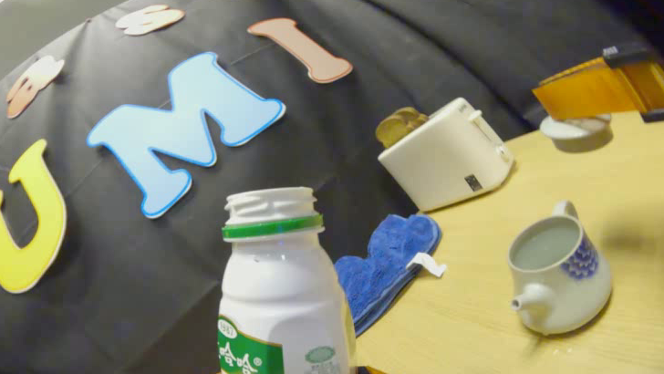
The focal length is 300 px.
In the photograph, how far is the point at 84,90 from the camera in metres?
0.54

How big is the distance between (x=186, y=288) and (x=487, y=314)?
0.50 m

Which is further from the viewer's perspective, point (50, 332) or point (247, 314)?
point (50, 332)

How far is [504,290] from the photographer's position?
9.43 inches

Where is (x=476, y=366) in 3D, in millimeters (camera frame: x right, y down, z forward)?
(127, 154, 174)

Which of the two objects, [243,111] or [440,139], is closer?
[440,139]

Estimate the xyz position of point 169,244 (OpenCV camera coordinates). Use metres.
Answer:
(-0.314, 0.114, 0.489)

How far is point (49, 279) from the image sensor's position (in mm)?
379

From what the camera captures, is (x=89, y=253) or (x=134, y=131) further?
(x=134, y=131)

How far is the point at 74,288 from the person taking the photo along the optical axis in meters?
0.40

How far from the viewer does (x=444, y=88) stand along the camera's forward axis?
0.72m

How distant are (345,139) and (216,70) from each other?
0.36m

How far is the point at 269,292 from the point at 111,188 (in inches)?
23.61

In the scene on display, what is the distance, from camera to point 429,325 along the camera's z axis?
27.2cm

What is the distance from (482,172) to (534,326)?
1.116 ft

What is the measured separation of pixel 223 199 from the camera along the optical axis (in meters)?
0.54

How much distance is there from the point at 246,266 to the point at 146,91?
699 millimetres

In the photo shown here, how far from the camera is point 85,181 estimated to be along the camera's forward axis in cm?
47.7

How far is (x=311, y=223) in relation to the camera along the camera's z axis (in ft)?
0.32

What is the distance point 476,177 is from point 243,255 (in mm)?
468

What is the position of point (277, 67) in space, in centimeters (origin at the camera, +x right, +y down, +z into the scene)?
(-12.0, -34.5, 66.8)
